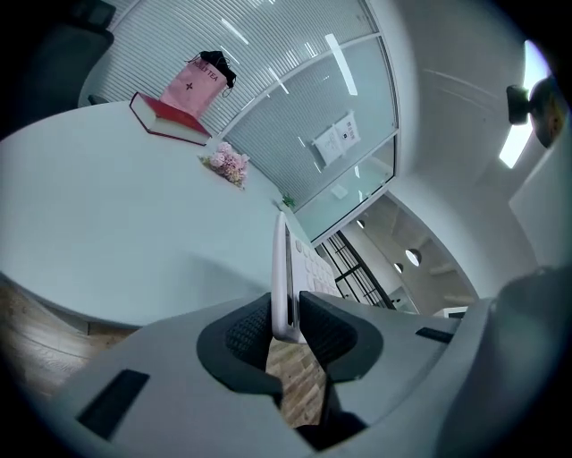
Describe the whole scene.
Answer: A gripper's dark fingertips are around a thin white object with buttons, beside a large white table in an office-like room. On the table are a red book, a pink bag with something black at its top, and a bunch of pink flowers. Behind it are glass partitions, with bright lights overhead.
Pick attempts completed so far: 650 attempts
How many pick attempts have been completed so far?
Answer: So far, 650 pick attempts have been completed.
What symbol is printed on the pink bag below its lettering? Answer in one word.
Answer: Cross
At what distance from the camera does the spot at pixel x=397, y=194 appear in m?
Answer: approx. 1.984 metres
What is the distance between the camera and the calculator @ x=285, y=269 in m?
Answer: approx. 0.111 metres
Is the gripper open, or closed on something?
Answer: The gripper is closed on a thin white object.
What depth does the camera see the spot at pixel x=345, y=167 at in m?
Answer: approx. 1.399 metres
